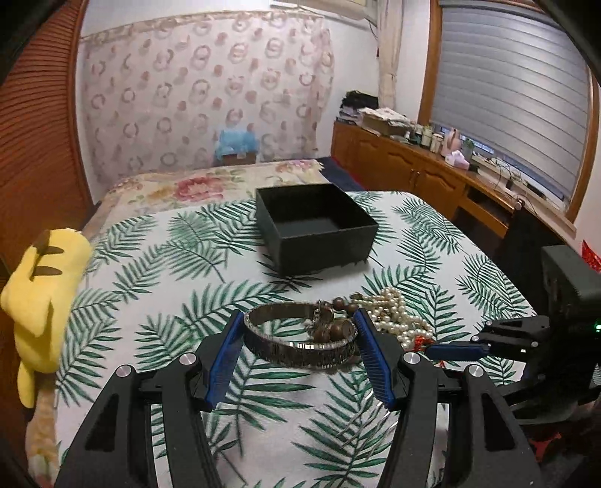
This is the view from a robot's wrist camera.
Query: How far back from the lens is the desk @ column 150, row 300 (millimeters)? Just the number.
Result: 220
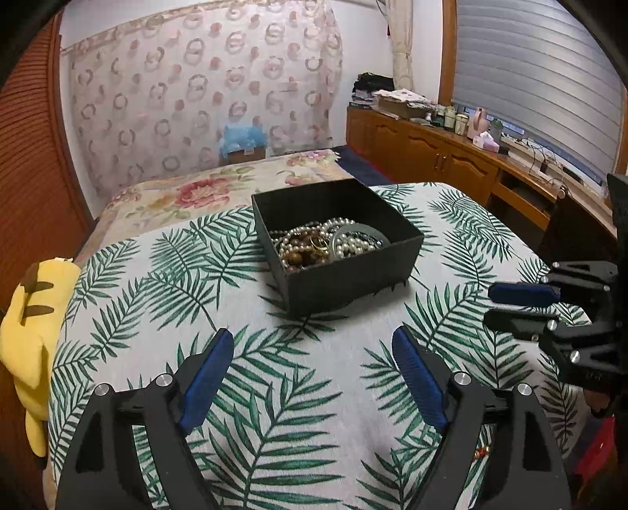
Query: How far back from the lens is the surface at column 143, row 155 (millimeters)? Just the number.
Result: 1437
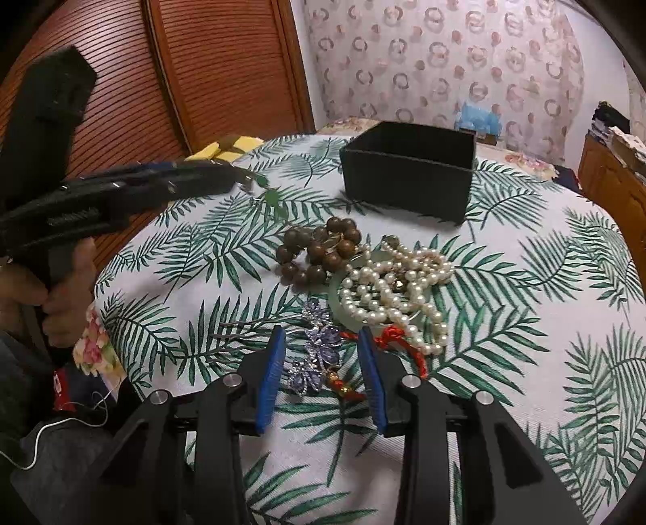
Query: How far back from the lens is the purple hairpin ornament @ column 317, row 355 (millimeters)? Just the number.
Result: 142
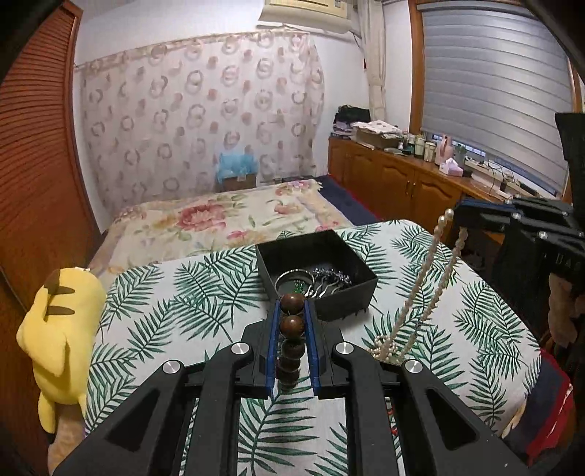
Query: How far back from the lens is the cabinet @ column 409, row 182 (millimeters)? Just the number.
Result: 1392
